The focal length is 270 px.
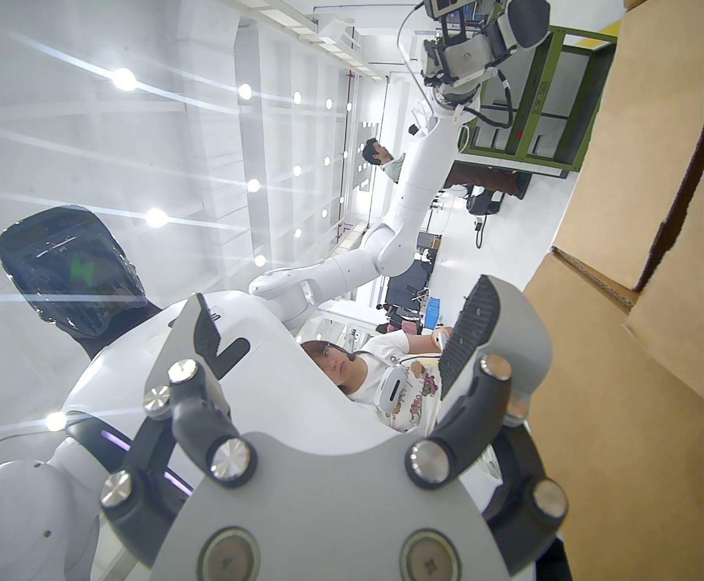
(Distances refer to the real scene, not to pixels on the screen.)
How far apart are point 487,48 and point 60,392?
4039mm

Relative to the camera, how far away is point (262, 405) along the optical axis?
0.32 metres

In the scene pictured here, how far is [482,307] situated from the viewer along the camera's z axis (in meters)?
0.09

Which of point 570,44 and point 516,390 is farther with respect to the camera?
point 570,44

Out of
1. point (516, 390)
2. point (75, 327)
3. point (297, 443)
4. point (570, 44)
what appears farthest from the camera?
point (570, 44)

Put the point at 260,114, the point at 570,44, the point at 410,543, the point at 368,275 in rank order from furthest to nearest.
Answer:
the point at 260,114 > the point at 570,44 > the point at 368,275 > the point at 410,543

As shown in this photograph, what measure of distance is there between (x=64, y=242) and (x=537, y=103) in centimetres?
191.1

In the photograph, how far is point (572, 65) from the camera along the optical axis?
1.25 m

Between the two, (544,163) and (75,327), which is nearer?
(75,327)

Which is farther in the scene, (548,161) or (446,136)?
(548,161)

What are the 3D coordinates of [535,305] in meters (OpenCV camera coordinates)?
(0.208, 0.027, 0.271)

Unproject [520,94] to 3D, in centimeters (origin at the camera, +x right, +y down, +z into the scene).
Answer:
(104.6, -107.9, 142.0)

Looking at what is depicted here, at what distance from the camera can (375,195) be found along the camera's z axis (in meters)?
6.45

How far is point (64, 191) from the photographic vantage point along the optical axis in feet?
9.37

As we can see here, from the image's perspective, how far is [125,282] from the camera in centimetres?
43.4

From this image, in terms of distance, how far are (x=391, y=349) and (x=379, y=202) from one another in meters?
5.88

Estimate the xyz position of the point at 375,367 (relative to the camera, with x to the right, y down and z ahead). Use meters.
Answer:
(0.131, 0.336, 1.013)

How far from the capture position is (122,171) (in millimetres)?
3379

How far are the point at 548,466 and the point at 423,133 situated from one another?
0.50 m

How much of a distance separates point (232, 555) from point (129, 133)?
475.1cm

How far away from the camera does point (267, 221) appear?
18.384 feet

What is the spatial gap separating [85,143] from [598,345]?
457.2 cm

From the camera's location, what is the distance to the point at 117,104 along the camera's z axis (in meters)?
3.08
